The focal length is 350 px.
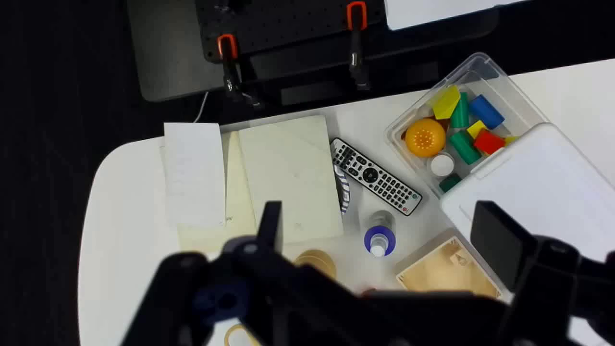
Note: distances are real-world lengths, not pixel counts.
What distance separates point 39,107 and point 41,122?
70mm

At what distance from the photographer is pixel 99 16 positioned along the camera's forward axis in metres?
1.518

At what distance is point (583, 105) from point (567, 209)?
0.208 meters

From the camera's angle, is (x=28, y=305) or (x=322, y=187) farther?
(x=28, y=305)

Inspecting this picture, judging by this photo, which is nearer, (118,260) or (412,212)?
(412,212)

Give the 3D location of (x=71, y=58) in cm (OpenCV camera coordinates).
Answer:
(-105.5, -51.1, 155.4)

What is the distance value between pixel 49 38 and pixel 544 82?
1.893 metres

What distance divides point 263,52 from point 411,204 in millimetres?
389

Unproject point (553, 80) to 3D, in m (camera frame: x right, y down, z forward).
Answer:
(0.426, -0.166, 0.619)

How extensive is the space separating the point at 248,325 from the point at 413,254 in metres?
0.634

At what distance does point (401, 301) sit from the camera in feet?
0.309

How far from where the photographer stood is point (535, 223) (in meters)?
0.551

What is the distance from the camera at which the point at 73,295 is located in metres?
1.636

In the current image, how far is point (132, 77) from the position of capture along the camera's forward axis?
1.496 meters

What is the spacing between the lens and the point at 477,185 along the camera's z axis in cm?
55.6

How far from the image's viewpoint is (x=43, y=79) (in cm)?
159.1

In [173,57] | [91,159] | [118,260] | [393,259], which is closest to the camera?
[173,57]

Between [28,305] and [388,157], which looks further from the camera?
[28,305]

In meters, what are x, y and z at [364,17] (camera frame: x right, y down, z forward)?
(0.080, -0.232, 0.521)

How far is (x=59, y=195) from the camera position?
1.614 m

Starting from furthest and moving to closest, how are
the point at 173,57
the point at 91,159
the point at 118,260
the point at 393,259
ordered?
the point at 91,159, the point at 118,260, the point at 393,259, the point at 173,57

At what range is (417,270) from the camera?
70.4 centimetres

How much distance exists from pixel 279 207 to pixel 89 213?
864 mm
